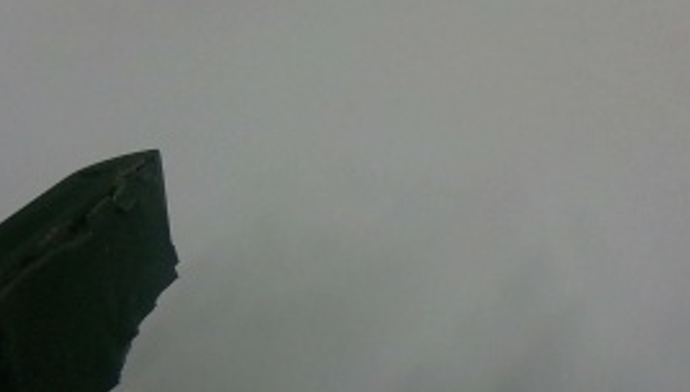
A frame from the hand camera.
(1) Between the spot at pixel [220, 205] and the spot at pixel [73, 380], what's closest to the camera?
Solution: The spot at pixel [73, 380]
(2) Depth of the spot at pixel [238, 199] minus depth of the spot at pixel [225, 341]? Measure in cm. Round it.
Solution: 3 centimeters
(3) What is the depth value of the spot at pixel [315, 99]? Measure in cm. Round it.
Solution: 22 centimeters
(4) Which one's further back, the spot at pixel [240, 32] or the spot at pixel [603, 346]?
Solution: The spot at pixel [240, 32]
